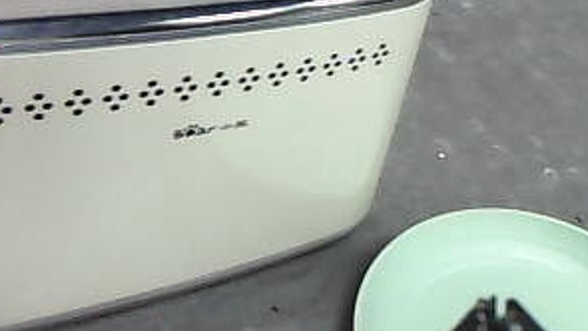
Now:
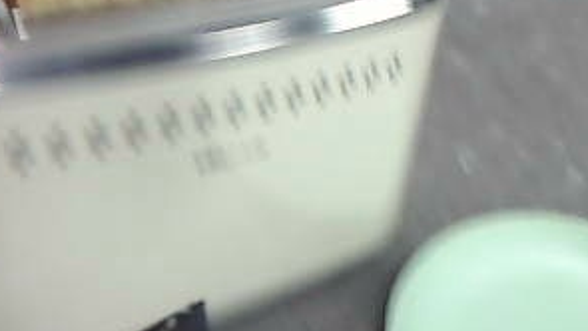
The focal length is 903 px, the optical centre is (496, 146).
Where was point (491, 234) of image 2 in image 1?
[464, 226]
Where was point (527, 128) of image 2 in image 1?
[506, 126]
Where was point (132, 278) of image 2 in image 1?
[105, 245]
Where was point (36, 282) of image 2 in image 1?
[10, 242]
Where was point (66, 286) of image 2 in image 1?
[39, 248]
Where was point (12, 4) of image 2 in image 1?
out of view
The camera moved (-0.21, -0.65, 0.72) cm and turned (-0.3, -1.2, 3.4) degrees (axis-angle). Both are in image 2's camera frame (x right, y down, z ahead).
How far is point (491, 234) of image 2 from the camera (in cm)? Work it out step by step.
In image 1: (464, 226)
Lens distortion: small
Without the rotation = (464, 226) rotated by (0.3, 1.2, -3.4) degrees = (488, 222)
Parallax in y = 222 − 234 = -12 px
Pixels from centre = 222 − 146 = 76 px
Depth = (focal length × move down − pixels from centre × move ahead) ÷ parallax = (903 × (-0.65) − 76 × 0.72) ÷ (-12) = (-586.95 − 54.72) ÷ (-12) = -641.67 ÷ (-12) = 53.5 cm
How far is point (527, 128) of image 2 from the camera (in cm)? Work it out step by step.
In image 1: (506, 126)
Lens distortion: small
Without the rotation = (506, 126) rotated by (0.3, 1.2, -3.4) degrees = (524, 120)
Parallax in y = 120 − 128 = -8 px, too small to triangulate
Depth ≈ 65.5 cm
